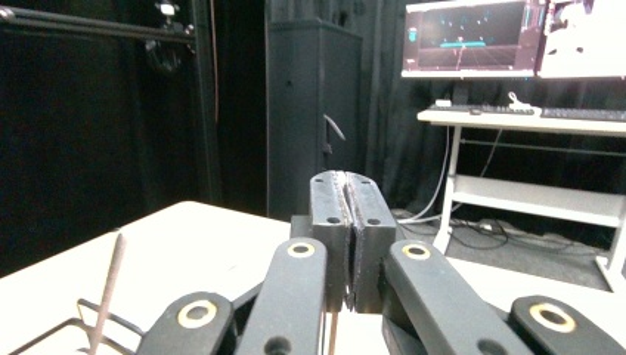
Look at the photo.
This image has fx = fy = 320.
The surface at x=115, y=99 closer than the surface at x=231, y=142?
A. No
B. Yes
B. Yes
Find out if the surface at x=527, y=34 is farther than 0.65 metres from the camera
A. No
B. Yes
B. Yes
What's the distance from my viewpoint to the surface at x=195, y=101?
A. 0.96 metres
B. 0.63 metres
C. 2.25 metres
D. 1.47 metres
D. 1.47 metres
